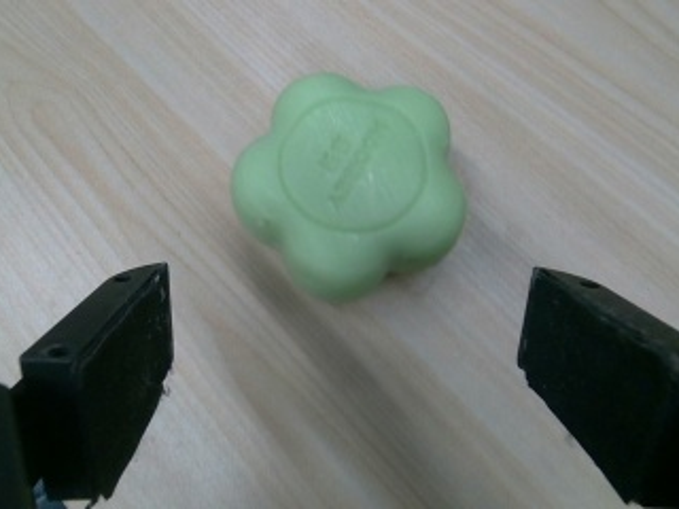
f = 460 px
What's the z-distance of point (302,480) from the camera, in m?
about 0.135 metres
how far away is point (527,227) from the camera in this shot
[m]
about 0.155 metres
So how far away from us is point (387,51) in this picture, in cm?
about 16.8 centimetres
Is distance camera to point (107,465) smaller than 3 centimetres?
no
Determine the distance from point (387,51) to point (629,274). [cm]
about 11.0 centimetres
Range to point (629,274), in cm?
about 15.3 centimetres
